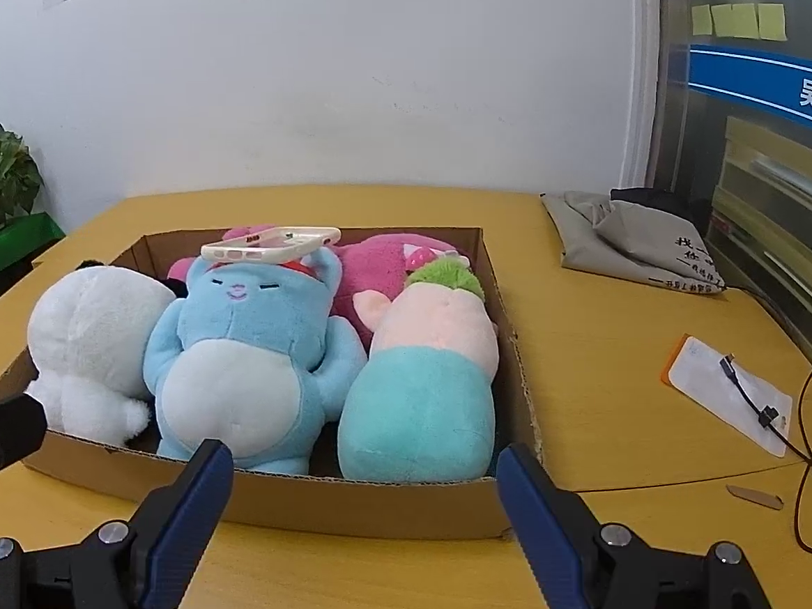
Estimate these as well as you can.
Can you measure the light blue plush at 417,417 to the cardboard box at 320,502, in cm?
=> That's roughly 7.7 centimeters.
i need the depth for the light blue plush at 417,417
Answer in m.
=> That's 0.218 meters.
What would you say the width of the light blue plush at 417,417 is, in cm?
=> roughly 8.7 centimeters
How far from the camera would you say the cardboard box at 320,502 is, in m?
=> I'd say 0.234 meters.
